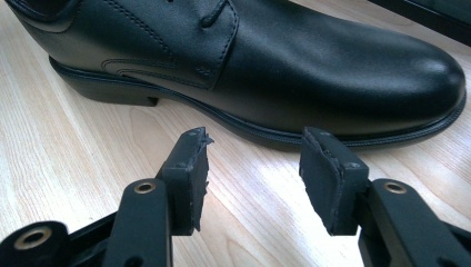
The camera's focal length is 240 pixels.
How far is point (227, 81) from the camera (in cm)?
14.0
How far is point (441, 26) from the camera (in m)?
0.19
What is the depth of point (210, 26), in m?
0.13
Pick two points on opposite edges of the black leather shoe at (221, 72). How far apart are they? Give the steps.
Actual size ≈ 26.2 cm
Edges: (56, 70), (463, 75)
Size in the image = √((463 - 56)² + (75 - 70)²) = 407 px
